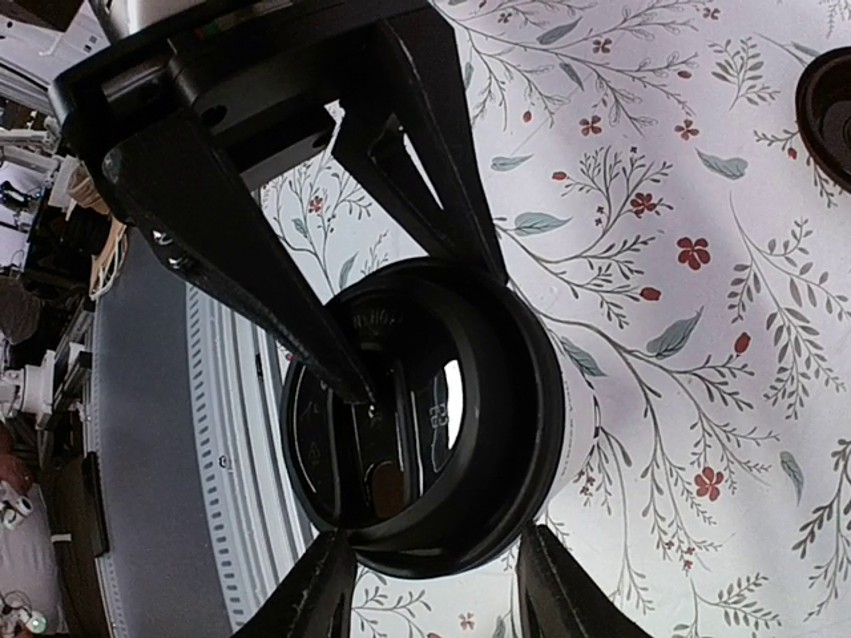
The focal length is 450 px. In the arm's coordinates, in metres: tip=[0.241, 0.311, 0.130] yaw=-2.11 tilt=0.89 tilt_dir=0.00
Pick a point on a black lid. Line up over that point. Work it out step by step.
Black lid: at (412, 425)
Where the gripper would land: (440, 545)
Offset right in the picture ≈ -0.006 m
Offset up in the picture ≈ 0.029 m
Picture right, in the arm's axes = (cos(yaw), sin(yaw)) = (cos(-2.11), sin(-2.11)) = (-0.513, -0.858)
Picture up, in the arm's axes = (-sin(yaw), cos(yaw)) = (0.858, -0.513)
Move = offset right × picture right + offset up × picture up = -0.006 × (-0.513, -0.858) + 0.029 × (0.858, -0.513) = (0.028, -0.010) m
Goal = tip + move = (0.241, 0.311) + (0.028, -0.010) = (0.269, 0.301) m
Length of the move = √(0.028² + (-0.010)²) = 0.030 m
Lined up already (within 0.02 m)? 0.030 ≥ 0.02, so no
